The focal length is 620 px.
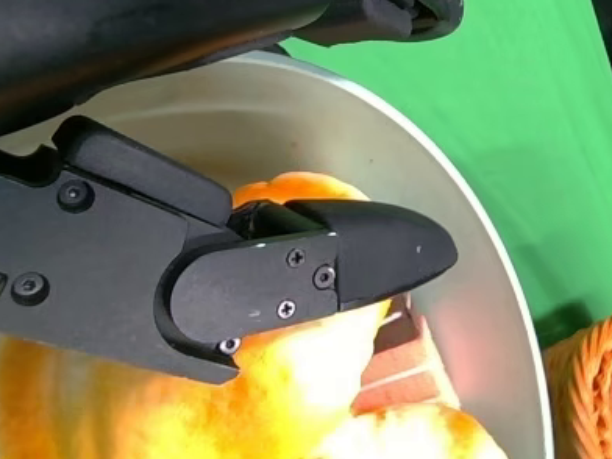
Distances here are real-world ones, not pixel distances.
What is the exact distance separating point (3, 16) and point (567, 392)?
0.759 ft

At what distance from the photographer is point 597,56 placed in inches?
17.47

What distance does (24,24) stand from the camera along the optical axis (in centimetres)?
6.5

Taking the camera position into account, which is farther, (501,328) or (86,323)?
(501,328)

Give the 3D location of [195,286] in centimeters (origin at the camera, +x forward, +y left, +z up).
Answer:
(11.1, 1.9, -1.0)

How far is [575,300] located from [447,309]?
0.573 feet

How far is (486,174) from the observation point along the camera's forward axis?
0.339m

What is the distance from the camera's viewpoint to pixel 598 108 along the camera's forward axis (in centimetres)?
43.1

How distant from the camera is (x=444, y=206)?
21.6 centimetres

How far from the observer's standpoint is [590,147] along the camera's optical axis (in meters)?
0.415

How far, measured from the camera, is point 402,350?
23.7cm

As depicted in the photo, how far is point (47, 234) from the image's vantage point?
3.78 inches

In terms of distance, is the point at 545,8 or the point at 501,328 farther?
the point at 545,8

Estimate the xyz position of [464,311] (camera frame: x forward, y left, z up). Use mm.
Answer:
(231, -60, -31)

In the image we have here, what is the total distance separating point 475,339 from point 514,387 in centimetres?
2.2

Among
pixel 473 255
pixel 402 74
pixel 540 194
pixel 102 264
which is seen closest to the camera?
pixel 102 264

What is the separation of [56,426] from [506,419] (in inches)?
6.03

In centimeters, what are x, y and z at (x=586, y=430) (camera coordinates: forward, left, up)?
(22.5, -10.4, -7.5)

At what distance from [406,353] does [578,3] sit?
345 millimetres

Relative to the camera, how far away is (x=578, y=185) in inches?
15.57

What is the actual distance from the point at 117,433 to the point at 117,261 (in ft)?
0.150

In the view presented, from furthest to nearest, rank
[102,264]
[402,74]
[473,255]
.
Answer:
[402,74]
[473,255]
[102,264]

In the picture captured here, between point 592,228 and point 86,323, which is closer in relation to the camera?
point 86,323
